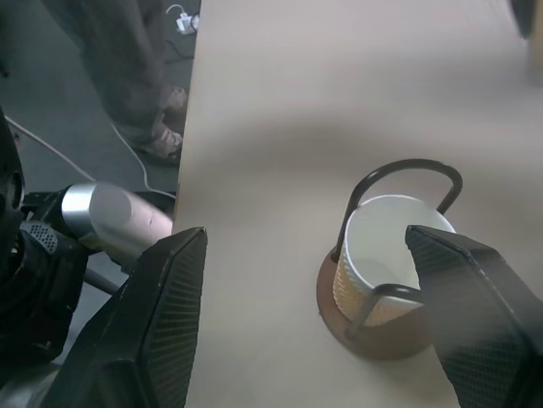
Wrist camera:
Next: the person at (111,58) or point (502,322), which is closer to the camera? Point (502,322)
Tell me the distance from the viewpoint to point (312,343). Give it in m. 0.297 m
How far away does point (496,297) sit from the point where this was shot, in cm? 6.7 cm
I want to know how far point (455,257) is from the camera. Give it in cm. 8.0 cm
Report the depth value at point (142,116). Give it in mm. 1118 mm
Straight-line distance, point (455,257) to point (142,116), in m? 1.151 m
